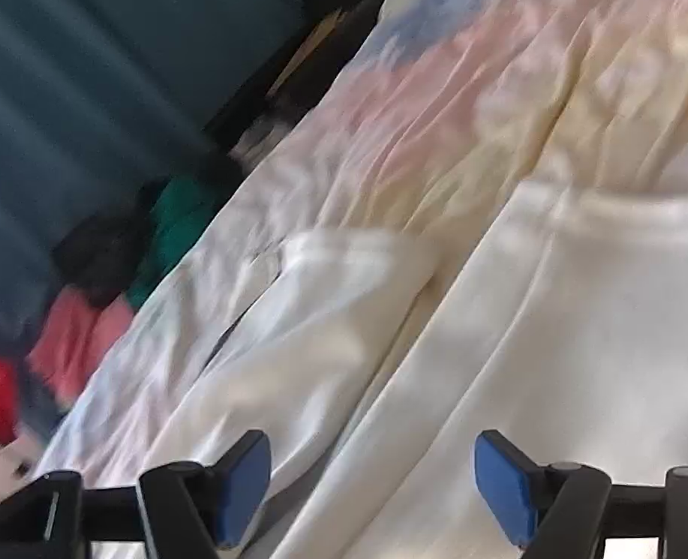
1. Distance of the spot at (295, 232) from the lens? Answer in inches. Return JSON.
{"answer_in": 22}
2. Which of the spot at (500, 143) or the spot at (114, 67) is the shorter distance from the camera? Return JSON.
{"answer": "spot at (500, 143)"}
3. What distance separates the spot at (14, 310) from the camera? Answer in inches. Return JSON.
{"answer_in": 56}
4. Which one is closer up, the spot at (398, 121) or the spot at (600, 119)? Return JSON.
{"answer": "spot at (600, 119)"}
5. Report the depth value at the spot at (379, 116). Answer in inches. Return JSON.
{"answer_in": 24}
